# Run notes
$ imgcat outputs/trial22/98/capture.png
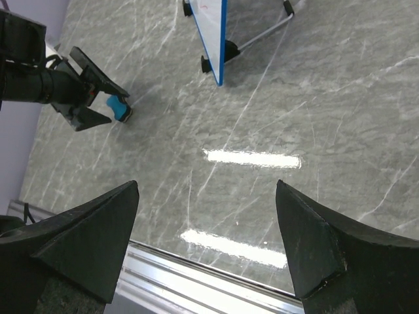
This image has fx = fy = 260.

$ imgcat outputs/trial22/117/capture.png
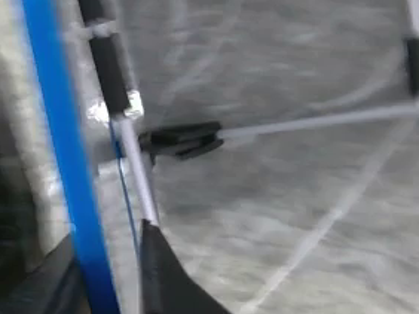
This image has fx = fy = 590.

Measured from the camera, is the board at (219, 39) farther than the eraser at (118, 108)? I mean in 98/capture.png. nope
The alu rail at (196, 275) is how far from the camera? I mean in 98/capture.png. 40.5 centimeters
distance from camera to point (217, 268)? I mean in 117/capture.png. 34.4 centimeters
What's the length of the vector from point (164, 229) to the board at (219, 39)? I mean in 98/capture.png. 32.2 centimeters
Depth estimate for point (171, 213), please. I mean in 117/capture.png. 34.4 centimeters
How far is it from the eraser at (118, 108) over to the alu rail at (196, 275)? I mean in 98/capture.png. 37.0 centimeters
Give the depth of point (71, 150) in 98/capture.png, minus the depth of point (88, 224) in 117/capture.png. 53.4 centimeters
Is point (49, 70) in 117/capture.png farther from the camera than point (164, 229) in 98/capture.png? nope
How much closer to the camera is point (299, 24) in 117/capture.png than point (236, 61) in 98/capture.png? 16.4 centimeters
